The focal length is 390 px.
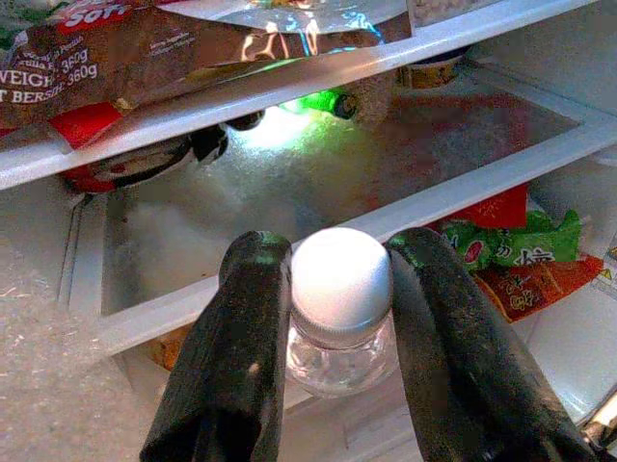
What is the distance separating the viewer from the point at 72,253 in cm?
38.3

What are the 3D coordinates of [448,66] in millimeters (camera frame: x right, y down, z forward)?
(184, -220, 528)

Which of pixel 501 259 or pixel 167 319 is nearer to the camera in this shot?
pixel 167 319

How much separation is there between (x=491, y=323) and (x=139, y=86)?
7.56 inches

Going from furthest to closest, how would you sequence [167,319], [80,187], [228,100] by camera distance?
[80,187], [167,319], [228,100]

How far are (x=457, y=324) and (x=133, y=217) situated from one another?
0.443 metres

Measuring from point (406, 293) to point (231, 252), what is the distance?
40 millimetres

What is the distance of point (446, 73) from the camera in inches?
21.11

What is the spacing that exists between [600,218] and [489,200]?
5.92 inches

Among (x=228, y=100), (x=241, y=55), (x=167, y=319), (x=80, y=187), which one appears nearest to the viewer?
(x=241, y=55)

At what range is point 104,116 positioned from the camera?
19.8 cm

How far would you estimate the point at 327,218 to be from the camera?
0.393 m

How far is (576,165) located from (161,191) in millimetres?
499

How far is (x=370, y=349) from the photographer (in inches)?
4.12

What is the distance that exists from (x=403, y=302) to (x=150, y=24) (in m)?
0.187

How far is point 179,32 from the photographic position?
18.8cm

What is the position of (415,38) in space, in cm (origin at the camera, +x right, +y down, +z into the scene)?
(6.5, -12.1, 24.6)

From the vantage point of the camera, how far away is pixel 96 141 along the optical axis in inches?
8.23

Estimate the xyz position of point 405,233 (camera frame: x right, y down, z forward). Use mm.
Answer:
(22, 1, 93)

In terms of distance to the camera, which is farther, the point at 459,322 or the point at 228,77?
the point at 228,77

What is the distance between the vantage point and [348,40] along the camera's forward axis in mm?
198

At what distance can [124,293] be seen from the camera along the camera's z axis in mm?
358

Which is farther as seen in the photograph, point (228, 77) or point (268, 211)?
point (268, 211)
